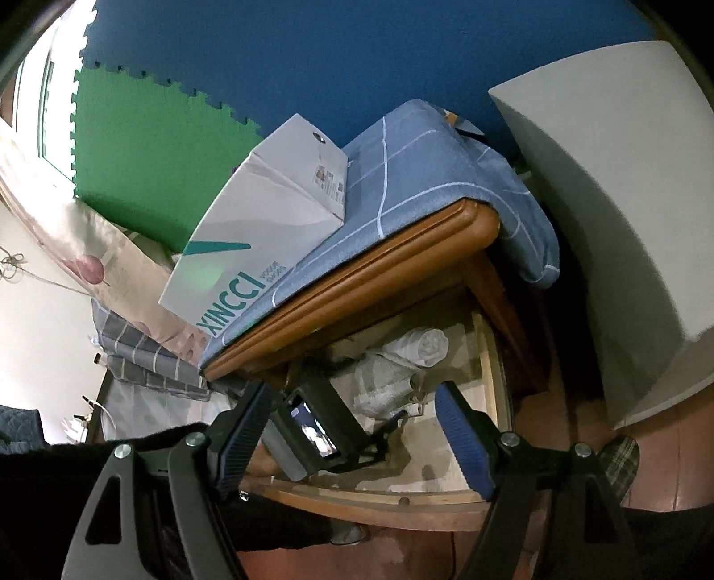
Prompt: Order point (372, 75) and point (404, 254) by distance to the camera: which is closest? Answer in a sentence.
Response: Point (404, 254) is nearer.

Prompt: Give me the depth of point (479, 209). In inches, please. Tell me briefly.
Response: Somewhere near 5.9 inches.

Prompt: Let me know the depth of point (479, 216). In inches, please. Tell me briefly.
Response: 5.9 inches, roughly.

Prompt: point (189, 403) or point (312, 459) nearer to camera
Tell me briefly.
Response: Point (312, 459), I think.

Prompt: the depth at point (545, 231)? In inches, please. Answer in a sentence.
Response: The camera is 9.1 inches from point (545, 231).

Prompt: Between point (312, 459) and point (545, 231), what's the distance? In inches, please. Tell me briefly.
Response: roughly 13.7 inches

